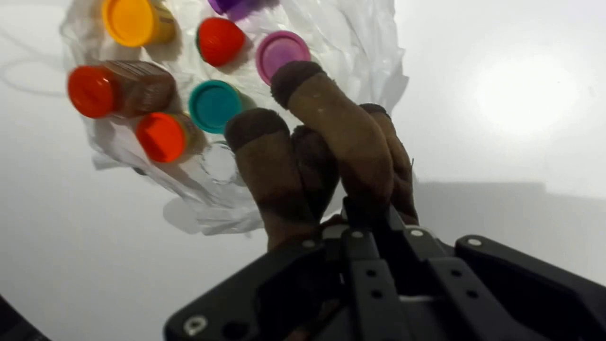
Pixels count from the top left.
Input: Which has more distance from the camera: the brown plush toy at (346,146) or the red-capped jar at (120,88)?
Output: The red-capped jar.
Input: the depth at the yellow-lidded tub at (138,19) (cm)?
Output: 32cm.
